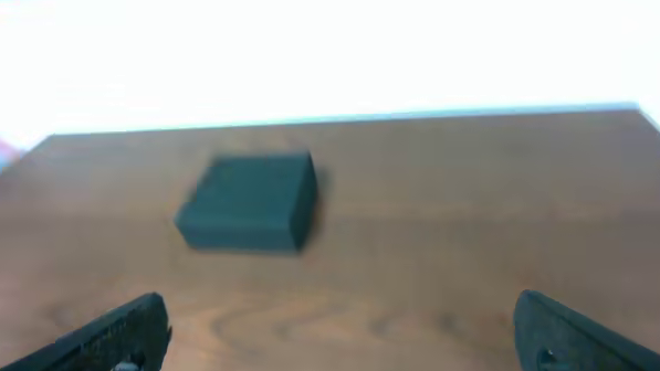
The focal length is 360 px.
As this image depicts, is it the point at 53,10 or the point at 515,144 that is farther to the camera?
the point at 53,10

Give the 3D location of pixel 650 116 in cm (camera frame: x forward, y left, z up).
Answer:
(74.2, -67.9, 14.6)

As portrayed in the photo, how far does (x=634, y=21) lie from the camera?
0.69 meters

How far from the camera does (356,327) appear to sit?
499mm

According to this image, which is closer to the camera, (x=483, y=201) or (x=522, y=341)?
(x=522, y=341)

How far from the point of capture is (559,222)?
1.893 ft

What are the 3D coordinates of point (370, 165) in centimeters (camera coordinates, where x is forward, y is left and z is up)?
(75.5, -8.6, 4.3)

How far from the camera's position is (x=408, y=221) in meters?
0.63

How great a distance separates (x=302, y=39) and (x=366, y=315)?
0.62 metres

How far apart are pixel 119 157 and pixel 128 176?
105mm

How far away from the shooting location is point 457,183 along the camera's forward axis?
677 mm

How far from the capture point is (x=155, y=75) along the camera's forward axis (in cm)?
95.7

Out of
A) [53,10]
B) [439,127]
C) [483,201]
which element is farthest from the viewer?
[53,10]

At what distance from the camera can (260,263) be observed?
606mm

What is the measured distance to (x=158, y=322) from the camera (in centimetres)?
9.2

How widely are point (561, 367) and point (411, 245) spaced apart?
52.4 centimetres

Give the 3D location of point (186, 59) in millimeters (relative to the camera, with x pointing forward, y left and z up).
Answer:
(910, 363, 320)

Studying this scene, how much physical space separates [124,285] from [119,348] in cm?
63.1

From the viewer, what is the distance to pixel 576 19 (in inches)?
27.70

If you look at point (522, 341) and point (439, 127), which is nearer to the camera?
point (522, 341)

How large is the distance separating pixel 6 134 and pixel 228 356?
1231 millimetres

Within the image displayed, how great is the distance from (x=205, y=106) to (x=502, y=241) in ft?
2.67

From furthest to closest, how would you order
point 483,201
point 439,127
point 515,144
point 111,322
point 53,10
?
point 53,10 > point 439,127 > point 515,144 > point 483,201 > point 111,322
